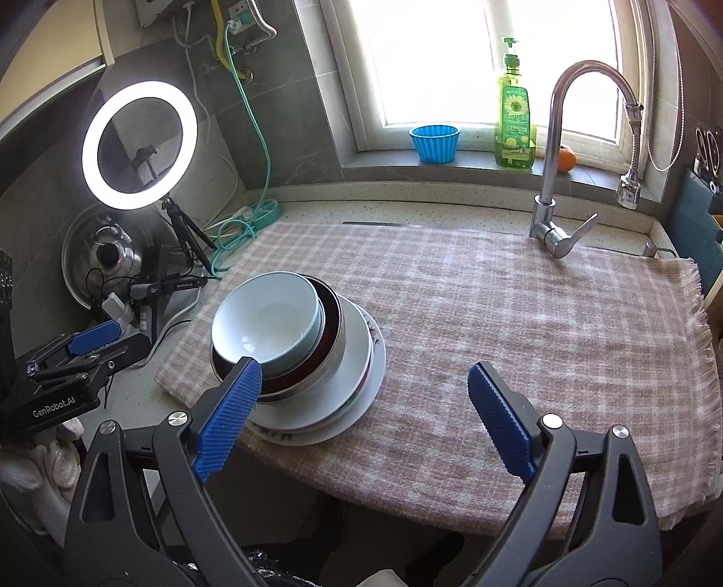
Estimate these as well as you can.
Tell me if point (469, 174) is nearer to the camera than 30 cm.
No.
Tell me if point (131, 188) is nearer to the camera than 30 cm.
No.
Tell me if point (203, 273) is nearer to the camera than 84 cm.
Yes.
